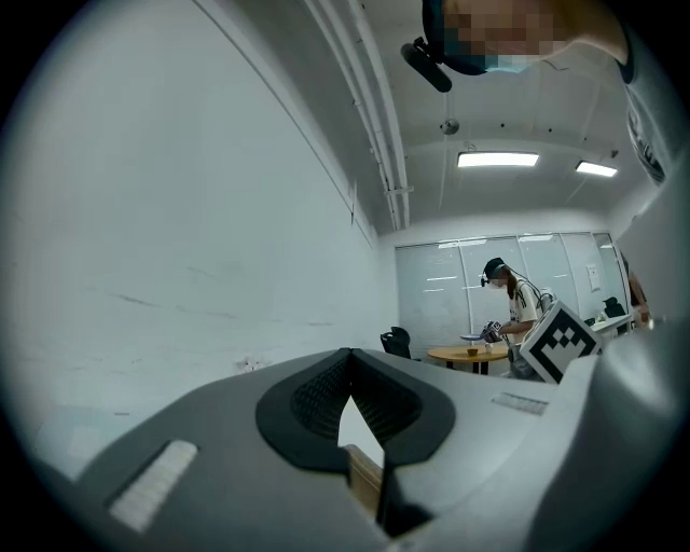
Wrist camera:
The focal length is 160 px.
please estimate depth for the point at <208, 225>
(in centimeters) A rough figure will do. The point at <208, 225> lies at roughly 37 centimeters from the camera.
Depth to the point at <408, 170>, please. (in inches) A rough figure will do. The camera sees the point at <408, 170> at a depth of 94 inches.
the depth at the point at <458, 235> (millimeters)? The distance between the lens and the point at <458, 235> is 2259 millimeters.
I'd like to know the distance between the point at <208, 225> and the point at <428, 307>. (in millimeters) The point at <208, 225> and the point at <428, 307> are 2483 millimeters apart.
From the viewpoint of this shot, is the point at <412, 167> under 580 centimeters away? yes
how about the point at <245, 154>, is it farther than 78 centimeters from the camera no
